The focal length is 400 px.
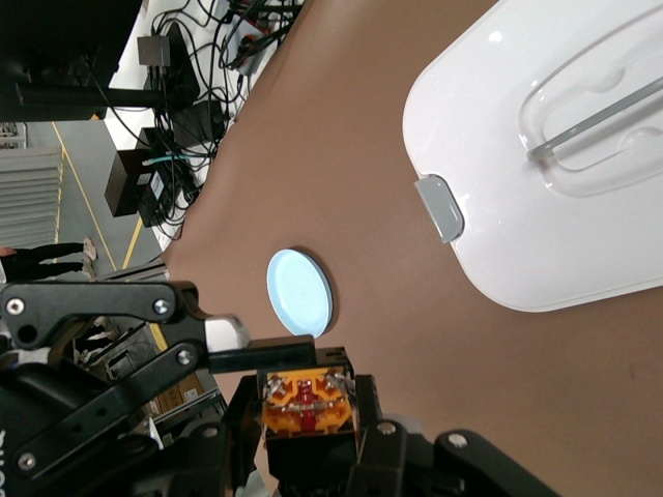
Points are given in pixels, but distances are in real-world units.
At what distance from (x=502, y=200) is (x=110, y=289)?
294 millimetres

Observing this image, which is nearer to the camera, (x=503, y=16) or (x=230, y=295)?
(x=503, y=16)

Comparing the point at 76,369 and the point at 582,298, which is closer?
the point at 76,369

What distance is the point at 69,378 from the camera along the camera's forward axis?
0.160 metres

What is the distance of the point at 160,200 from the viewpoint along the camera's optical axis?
1105 mm

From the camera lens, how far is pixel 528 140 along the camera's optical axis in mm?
309

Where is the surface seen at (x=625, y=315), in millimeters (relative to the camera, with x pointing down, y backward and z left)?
(69, -422, -310)

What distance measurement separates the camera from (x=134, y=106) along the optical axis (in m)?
0.904

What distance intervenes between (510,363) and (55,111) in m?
1.009

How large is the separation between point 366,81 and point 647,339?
1.541ft

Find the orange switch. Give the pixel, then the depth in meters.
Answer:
[307, 401], 0.140 meters

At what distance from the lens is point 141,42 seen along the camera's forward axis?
92.4 centimetres

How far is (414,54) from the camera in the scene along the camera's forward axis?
51.8 centimetres

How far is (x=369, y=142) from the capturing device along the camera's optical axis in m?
0.601

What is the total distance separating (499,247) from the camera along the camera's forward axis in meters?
0.342

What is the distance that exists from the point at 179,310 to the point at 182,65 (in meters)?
0.916

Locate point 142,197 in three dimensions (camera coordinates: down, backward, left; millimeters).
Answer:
(-151, -1135, 545)
